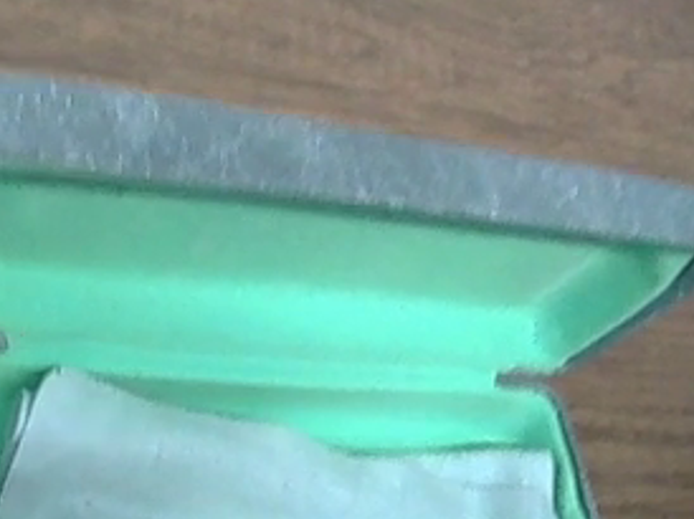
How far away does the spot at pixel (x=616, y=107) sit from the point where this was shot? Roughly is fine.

~0.38 m

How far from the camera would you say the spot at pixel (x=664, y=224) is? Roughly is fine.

~0.20 m

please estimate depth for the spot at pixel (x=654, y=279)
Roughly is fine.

~0.23 m

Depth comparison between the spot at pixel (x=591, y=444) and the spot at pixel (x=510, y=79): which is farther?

The spot at pixel (x=510, y=79)

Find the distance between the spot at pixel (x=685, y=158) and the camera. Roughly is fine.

~0.38 m

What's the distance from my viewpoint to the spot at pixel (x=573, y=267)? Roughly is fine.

~0.23 m

